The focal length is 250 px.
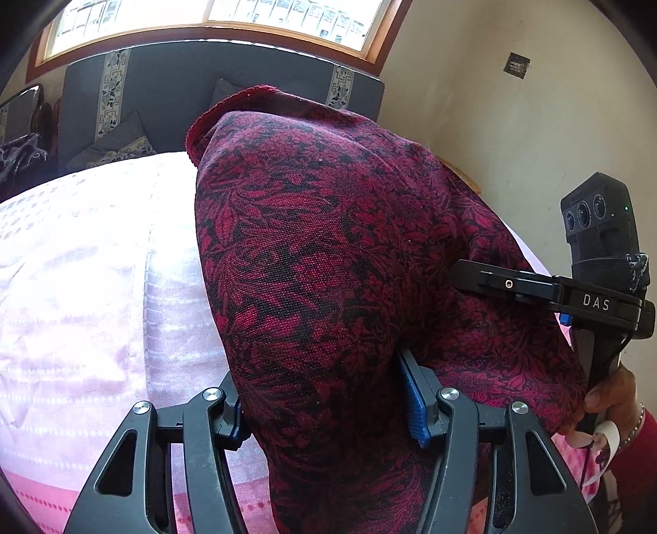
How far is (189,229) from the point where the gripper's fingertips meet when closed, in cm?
16.0

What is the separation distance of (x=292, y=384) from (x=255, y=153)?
3.25 inches

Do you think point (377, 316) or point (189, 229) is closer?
point (377, 316)

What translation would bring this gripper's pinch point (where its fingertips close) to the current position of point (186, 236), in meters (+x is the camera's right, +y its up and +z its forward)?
(-0.123, 0.071, 0.059)

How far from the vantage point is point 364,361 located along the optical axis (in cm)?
7.7

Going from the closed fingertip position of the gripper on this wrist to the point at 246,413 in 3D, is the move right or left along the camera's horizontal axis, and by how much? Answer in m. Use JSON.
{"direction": "left", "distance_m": 0.027}

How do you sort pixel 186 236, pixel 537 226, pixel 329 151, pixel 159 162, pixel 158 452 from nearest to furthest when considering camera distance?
pixel 158 452 < pixel 329 151 < pixel 186 236 < pixel 159 162 < pixel 537 226

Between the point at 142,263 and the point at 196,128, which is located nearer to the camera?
the point at 196,128

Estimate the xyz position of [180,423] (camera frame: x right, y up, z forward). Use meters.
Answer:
(-0.048, -0.046, 0.061)

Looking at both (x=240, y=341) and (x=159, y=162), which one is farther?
(x=159, y=162)

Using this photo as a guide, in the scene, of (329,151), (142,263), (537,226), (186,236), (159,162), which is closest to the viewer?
(329,151)

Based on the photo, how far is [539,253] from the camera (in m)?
1.117

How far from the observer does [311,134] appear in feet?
0.318

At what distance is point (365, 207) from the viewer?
92 millimetres

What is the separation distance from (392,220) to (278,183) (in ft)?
0.158

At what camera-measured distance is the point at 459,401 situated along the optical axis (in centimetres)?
6.9

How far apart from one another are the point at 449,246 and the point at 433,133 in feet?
6.021

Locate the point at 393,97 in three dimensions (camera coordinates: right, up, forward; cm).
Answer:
(38.1, 110.3, 122.4)

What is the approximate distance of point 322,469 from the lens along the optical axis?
0.068m

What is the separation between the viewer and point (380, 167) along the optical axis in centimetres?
11.4

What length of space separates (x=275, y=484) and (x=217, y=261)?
8.2cm

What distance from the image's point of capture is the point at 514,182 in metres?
1.157

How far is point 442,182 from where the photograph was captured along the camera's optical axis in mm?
148

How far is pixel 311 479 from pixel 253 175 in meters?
0.109

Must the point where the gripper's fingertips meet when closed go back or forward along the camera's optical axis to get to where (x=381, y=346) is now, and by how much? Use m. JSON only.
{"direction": "back", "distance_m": 0.048}

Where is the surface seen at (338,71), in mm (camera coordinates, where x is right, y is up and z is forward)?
(34, 948, 870)

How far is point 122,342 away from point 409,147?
230 mm
